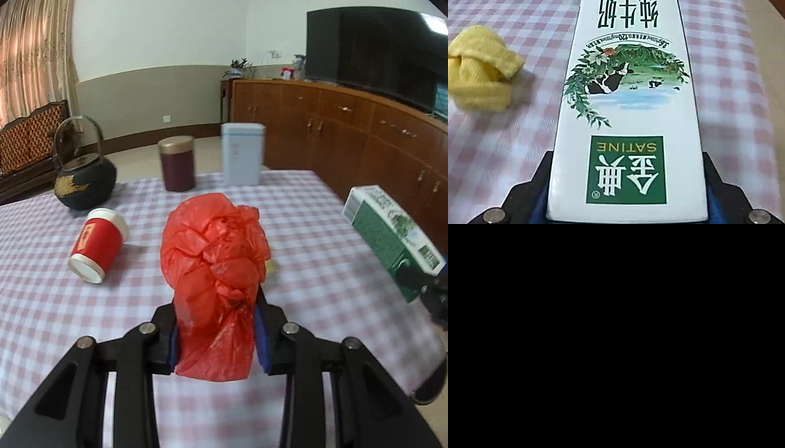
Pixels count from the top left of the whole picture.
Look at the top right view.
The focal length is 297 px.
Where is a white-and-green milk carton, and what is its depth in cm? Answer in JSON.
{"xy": [629, 96], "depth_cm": 11.3}
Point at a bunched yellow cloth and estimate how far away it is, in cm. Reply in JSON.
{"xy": [478, 68], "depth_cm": 21.9}
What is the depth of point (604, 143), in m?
0.101
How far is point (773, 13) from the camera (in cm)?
120.2
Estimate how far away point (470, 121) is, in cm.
23.2
